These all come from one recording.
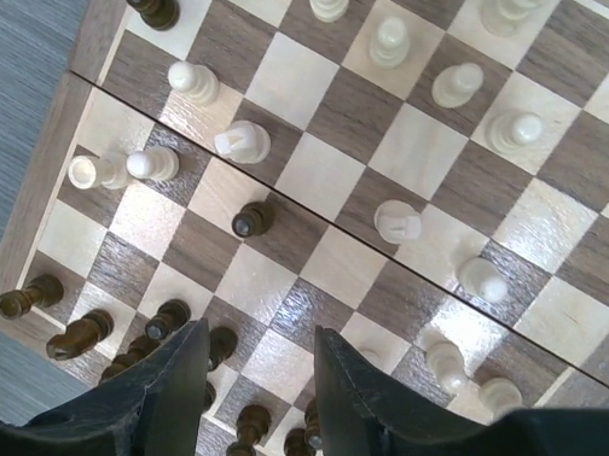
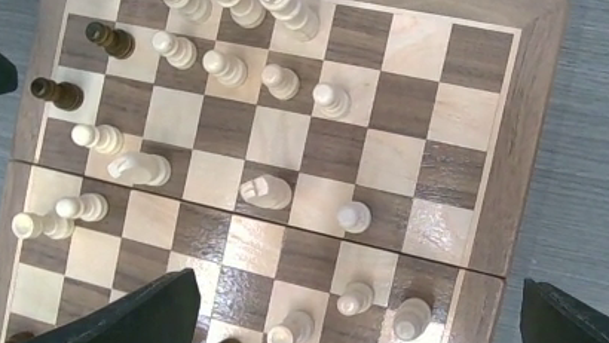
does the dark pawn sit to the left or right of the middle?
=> Left.
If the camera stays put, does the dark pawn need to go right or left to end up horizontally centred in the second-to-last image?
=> Right.
